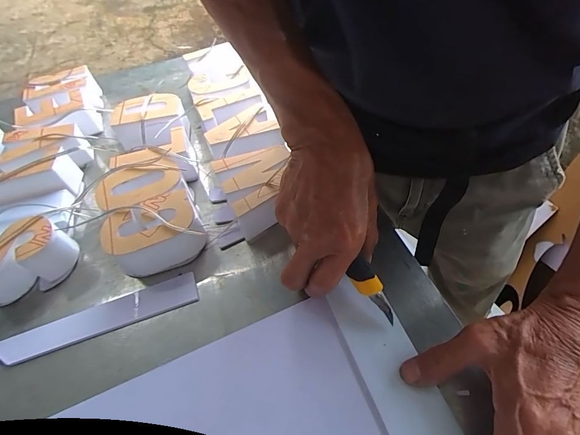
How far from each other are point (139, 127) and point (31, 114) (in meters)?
0.159

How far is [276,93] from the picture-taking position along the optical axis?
0.868ft

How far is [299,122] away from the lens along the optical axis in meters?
0.259

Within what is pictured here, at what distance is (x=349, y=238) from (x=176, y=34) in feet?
8.813

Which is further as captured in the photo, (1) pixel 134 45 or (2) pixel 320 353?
(1) pixel 134 45

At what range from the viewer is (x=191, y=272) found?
0.349m

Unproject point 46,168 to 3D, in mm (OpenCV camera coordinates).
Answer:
(-268, -54, 404)

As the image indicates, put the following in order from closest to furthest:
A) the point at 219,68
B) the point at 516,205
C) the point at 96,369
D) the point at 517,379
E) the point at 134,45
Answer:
the point at 517,379 < the point at 96,369 < the point at 516,205 < the point at 219,68 < the point at 134,45

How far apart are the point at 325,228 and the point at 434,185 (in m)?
0.239

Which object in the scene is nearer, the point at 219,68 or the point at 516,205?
the point at 516,205

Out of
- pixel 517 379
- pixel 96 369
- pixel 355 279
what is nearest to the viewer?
pixel 517 379

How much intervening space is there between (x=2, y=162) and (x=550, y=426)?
0.562 meters

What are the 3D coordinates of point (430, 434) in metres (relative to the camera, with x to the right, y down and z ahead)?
(0.101, 0.155, 0.235)

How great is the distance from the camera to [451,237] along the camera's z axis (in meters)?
0.454

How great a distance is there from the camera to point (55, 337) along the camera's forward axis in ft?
1.071

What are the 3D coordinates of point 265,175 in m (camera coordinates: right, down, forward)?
(-0.024, -0.043, 0.355)

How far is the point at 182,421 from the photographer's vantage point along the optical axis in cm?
27.5

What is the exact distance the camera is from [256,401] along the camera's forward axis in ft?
0.904

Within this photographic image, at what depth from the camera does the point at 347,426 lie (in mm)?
255

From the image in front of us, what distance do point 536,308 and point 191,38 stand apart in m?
2.665

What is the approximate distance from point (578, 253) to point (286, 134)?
0.236 m

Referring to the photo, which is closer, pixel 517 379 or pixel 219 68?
pixel 517 379

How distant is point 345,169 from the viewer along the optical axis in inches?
9.98
